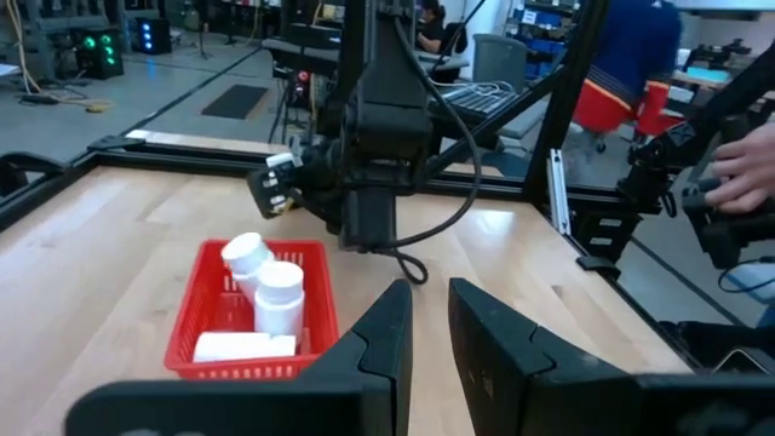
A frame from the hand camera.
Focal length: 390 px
Q: The round white cap seen at [281, 274] — how wide is it in reality? Report lengths in cm.
A: About 3.2 cm.
Q: How far would I have to move to get from the red basket seen at [216, 309] to the round white cap seen at [281, 274] in a straight line? Report lengths in cm.
A: About 9.3 cm.
Q: Looking at this photo, what's the depth of the red basket seen at [216, 309]? Report lengths in cm.
A: About 36.0 cm.
Q: Checking: how far is the round white cap seen at [281, 274] from my camera right now? Report lengths in cm.
A: About 31.7 cm.
